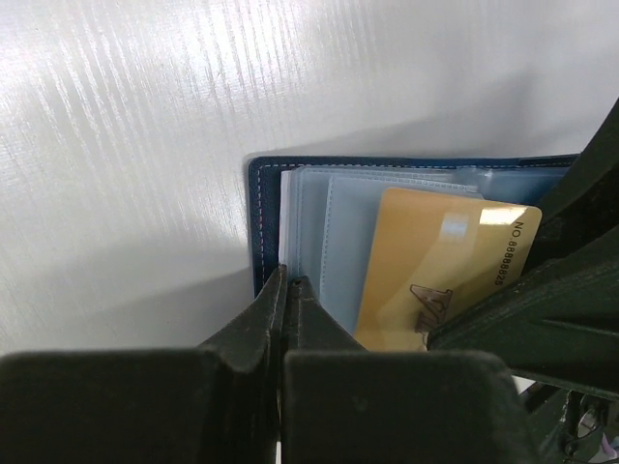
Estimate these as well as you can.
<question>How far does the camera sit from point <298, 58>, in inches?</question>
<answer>5 inches</answer>
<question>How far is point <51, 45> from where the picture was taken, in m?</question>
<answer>0.10 metres</answer>
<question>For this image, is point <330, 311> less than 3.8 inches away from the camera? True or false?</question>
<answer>false</answer>
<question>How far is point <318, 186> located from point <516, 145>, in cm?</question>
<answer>14 centimetres</answer>
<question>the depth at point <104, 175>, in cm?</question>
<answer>12 centimetres</answer>
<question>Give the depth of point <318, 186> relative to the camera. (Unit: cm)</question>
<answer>13 centimetres</answer>
